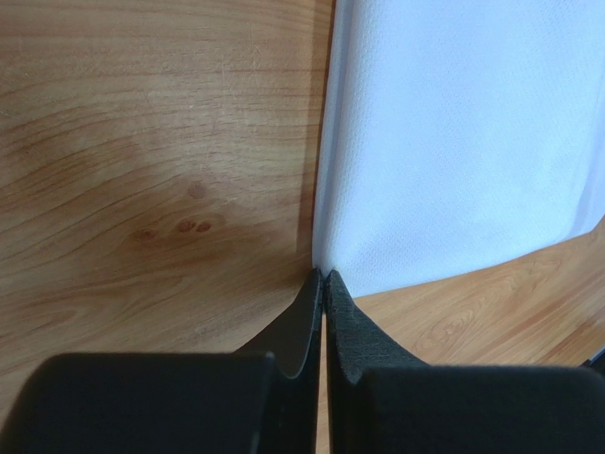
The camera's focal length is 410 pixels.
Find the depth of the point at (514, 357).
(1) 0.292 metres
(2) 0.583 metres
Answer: 1
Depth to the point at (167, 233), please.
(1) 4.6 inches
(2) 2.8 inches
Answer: 1
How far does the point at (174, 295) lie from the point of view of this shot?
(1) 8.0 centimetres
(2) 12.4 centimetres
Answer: 2
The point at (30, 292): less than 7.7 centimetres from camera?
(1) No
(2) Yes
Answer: 1
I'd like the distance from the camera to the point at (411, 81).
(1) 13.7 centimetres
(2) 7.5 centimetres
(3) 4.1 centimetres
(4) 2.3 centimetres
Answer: 1
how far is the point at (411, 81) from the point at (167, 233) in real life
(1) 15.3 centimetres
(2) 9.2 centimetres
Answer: 2
